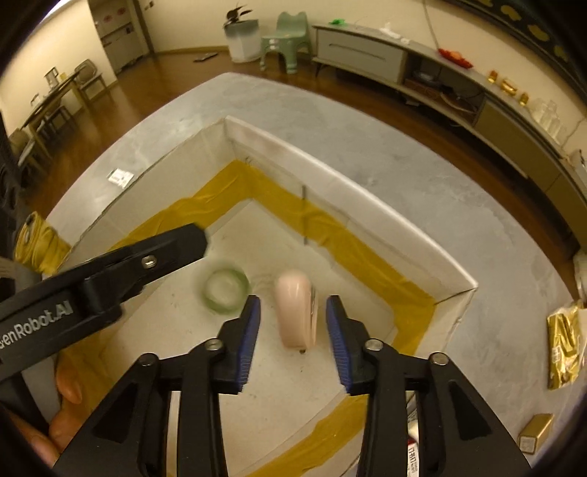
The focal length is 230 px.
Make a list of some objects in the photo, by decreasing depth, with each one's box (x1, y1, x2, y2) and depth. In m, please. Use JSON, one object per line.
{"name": "white paper scrap", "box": [108, 168, 134, 189], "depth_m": 0.331}
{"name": "green ring", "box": [201, 268, 250, 314], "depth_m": 0.228}
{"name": "white cardboard box", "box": [64, 117, 477, 476], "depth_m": 0.175}
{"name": "pink plastic object", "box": [275, 270, 317, 350], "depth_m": 0.158}

